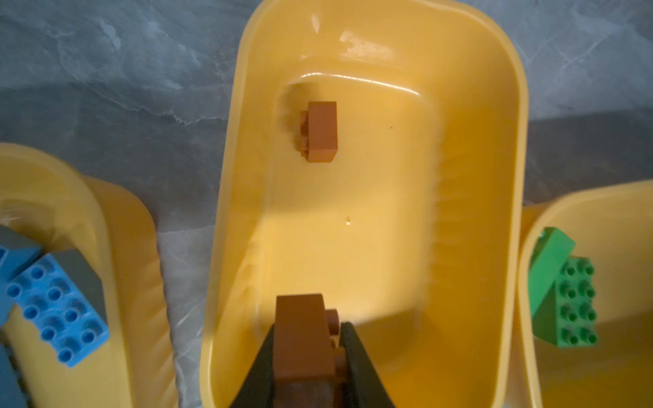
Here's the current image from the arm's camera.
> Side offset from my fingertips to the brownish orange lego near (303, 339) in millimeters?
3 to the left
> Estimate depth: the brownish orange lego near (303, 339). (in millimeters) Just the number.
76
